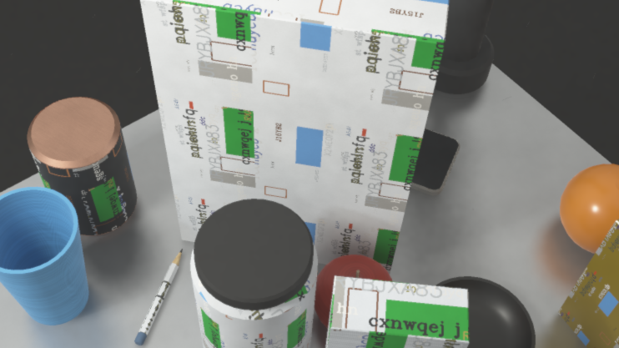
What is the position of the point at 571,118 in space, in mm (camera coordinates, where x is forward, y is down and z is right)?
(1650, -110, 524)

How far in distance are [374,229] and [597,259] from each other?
6.80 inches

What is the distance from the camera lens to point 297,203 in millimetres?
656

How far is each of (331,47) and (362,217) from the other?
0.614ft

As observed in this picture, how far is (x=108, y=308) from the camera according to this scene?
69.6 centimetres

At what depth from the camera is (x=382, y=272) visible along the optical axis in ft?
2.17

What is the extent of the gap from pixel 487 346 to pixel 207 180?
268 mm

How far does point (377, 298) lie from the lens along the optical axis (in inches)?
20.97

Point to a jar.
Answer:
(254, 290)

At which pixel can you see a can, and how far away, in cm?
(85, 161), 65.0 cm

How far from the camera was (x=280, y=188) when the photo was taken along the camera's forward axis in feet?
2.11

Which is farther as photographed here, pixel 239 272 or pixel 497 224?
pixel 497 224

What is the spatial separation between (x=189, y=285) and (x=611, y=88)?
1.26 m

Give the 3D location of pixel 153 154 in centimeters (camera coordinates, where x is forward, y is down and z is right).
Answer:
(79.0, -1.8, -14.9)

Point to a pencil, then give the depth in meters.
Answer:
(158, 300), 0.693 meters

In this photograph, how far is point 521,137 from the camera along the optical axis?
0.82m

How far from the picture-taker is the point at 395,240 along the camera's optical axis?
676mm

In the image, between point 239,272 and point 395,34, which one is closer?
point 395,34

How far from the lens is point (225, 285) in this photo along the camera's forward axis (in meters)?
0.54

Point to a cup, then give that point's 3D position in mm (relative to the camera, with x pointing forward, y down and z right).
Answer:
(31, 243), at (675, 57, -227)
